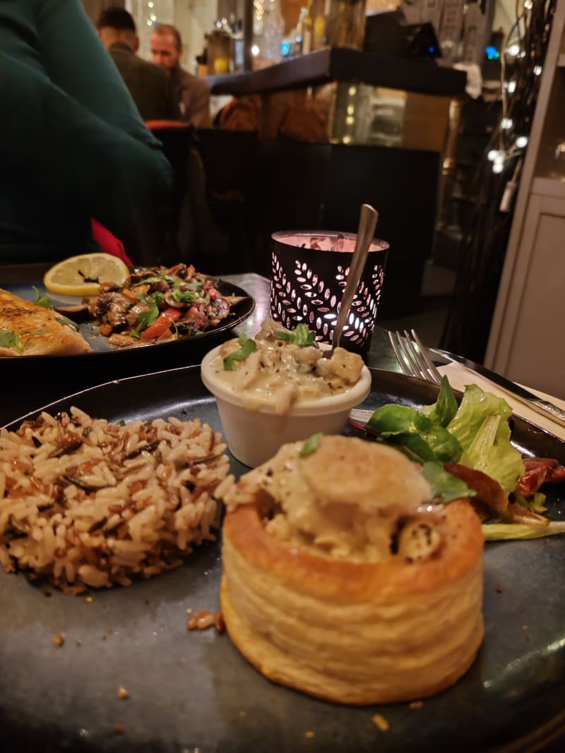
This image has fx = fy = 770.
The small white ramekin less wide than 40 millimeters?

No

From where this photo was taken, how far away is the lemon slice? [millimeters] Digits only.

623

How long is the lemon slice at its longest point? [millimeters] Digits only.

68

